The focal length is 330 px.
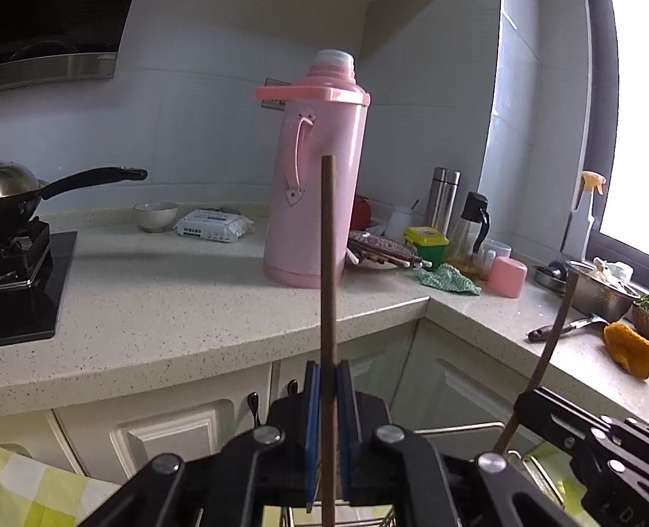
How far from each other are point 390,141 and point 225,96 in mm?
482

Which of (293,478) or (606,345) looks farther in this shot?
(606,345)

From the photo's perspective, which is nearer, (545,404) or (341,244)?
(545,404)

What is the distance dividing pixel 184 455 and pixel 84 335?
220 mm

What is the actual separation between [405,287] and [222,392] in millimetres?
355

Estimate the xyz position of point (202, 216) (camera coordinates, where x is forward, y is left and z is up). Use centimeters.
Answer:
(69.2, 27.1, 10.7)

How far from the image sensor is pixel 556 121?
77.5 centimetres

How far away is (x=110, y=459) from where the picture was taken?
299 millimetres

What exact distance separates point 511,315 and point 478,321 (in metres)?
0.106

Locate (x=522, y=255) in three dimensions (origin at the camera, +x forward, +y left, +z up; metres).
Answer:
(0.924, -0.638, 0.039)

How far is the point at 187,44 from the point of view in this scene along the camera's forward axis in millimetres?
660

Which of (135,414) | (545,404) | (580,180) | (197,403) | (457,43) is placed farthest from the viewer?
(580,180)

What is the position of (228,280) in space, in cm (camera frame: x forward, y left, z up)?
(48.7, 14.8, -2.5)

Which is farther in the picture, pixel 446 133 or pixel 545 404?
pixel 446 133

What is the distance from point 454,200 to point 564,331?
15.34 inches

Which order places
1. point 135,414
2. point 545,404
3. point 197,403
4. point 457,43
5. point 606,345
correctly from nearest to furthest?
point 545,404 → point 135,414 → point 197,403 → point 606,345 → point 457,43

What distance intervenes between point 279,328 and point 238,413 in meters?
0.149

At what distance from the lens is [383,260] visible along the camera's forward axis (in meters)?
0.559

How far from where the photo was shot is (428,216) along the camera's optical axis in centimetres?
73.8

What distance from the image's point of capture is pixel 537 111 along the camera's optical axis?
809 millimetres

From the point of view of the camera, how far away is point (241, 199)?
925 mm

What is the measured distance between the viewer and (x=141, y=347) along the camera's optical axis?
0.960ft

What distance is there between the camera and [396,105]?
34.30 inches
